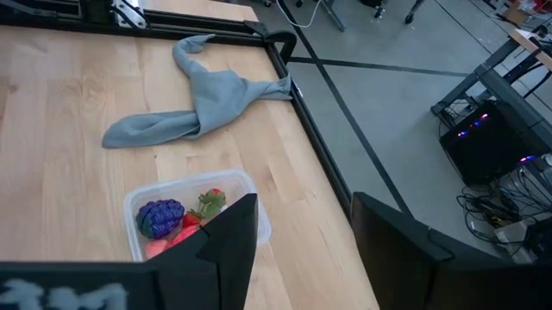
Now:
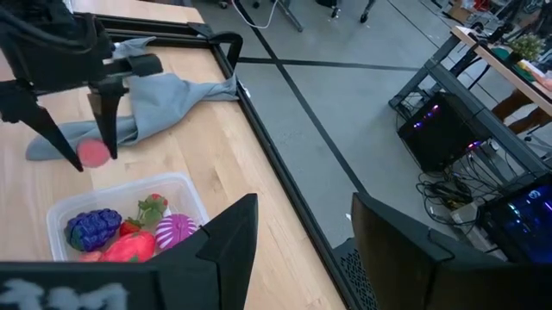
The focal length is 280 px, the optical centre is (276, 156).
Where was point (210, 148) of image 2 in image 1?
[265, 147]
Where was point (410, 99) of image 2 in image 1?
[455, 106]
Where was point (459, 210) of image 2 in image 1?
[504, 228]
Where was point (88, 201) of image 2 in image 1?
[157, 191]
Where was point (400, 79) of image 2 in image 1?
[445, 85]
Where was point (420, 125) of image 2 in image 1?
[465, 134]
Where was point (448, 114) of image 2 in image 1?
[499, 124]
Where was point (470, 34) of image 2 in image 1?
[532, 39]
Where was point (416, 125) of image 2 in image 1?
[460, 134]
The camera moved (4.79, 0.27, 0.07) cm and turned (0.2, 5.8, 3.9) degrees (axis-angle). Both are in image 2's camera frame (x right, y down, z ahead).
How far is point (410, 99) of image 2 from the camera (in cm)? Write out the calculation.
In image 1: (455, 106)
Lens distortion: small
Without the rotation = (455, 106) rotated by (-0.2, -5.8, -3.9) degrees = (414, 99)
Shift in x = 414 - 410 = 4 px, too small to triangulate
Depth by eye ≈ 273.0 cm
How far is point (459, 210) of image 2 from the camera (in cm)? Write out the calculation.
In image 1: (504, 228)
Lens distortion: small
Without the rotation = (504, 228) rotated by (-0.2, -5.8, -3.9) degrees = (464, 210)
Shift in x = 464 - 459 = 5 px, too small to triangulate
Depth by eye ≈ 191.6 cm
